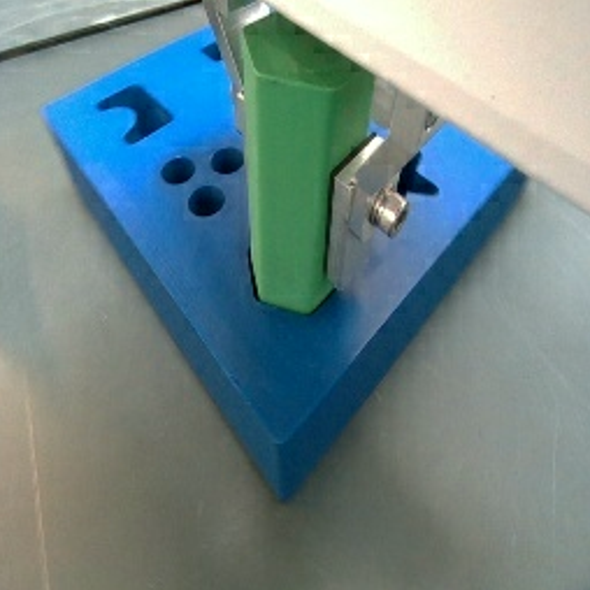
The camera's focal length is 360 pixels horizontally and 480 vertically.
Comparing the surface at column 277, row 121 with the surface at column 228, row 391, the nearer to the camera is the surface at column 277, row 121.
In camera coordinates, the surface at column 372, row 49 has a depth of 66 millimeters.
From the viewpoint of this photo, the surface at column 405, row 56 is 63 millimeters away.
The photo places the surface at column 379, row 365 at a depth of 166 millimeters.
Depth comparison of the surface at column 382, row 377 and the surface at column 207, row 516: the farther is the surface at column 382, row 377.
The direct distance between the surface at column 207, row 516 and the surface at column 372, row 49 works out to 148 millimeters.
